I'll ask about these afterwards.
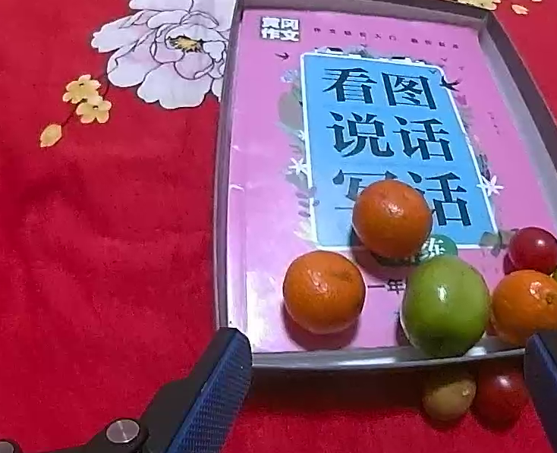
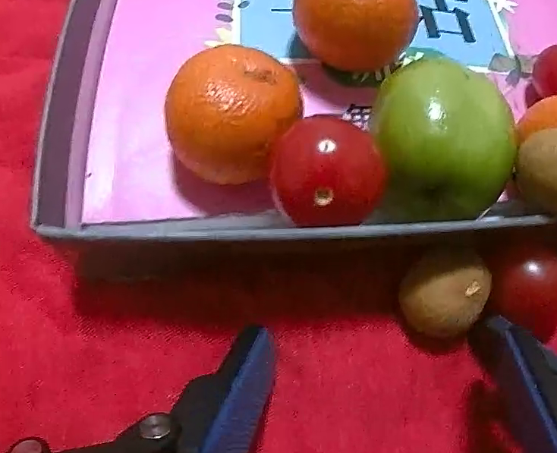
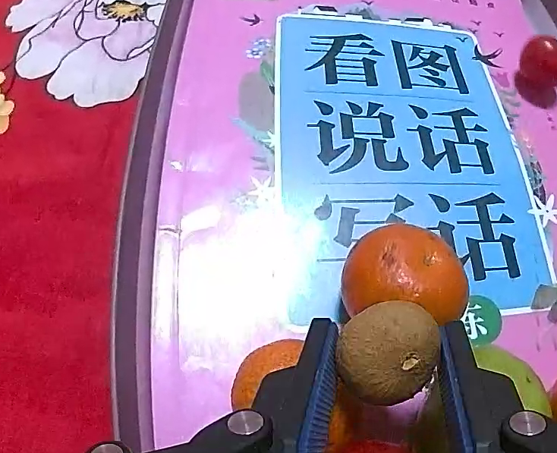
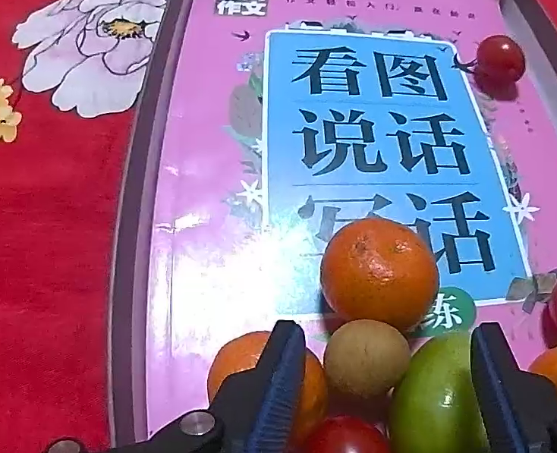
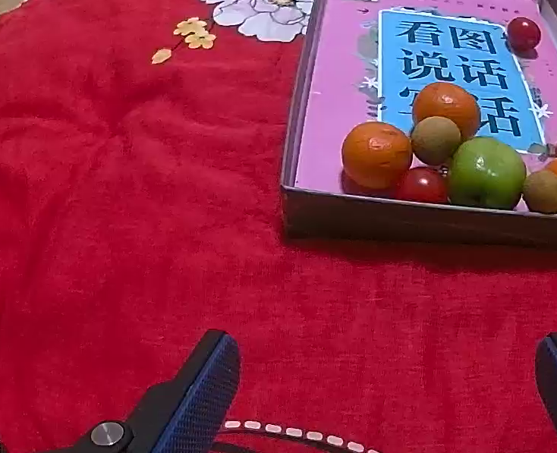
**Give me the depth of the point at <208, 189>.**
approx. 0.270 metres

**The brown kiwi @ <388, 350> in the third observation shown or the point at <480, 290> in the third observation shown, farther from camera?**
the point at <480, 290> in the third observation shown

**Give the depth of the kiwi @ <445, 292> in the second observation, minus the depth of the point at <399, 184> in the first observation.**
-0.120 metres

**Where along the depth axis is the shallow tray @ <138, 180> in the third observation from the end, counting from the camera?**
approx. 0.165 metres

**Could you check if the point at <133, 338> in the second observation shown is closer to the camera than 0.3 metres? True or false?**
true

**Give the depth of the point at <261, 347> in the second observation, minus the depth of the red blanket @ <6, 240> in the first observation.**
-0.135 metres

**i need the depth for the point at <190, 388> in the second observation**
approx. 0.096 metres

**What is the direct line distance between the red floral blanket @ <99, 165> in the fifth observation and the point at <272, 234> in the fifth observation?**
approx. 0.129 metres

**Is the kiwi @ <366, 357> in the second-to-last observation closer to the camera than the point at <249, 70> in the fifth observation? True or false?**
true

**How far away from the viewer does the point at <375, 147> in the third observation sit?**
approx. 0.199 metres

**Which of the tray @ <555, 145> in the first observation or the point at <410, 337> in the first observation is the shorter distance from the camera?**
the point at <410, 337> in the first observation

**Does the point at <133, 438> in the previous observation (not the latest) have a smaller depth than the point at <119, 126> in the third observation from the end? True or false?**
true

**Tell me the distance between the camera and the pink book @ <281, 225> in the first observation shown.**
approx. 0.260 metres

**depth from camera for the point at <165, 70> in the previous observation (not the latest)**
approx. 0.221 metres

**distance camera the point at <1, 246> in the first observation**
approx. 0.245 metres

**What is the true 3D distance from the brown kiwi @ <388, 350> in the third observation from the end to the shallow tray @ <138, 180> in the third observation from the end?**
approx. 0.108 metres

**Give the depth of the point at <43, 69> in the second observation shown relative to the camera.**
approx. 0.154 metres

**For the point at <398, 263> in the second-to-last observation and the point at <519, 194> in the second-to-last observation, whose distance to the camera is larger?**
the point at <519, 194> in the second-to-last observation

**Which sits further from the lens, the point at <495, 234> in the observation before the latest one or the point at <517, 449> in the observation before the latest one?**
the point at <495, 234> in the observation before the latest one

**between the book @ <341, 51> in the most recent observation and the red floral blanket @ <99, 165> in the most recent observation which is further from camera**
the book

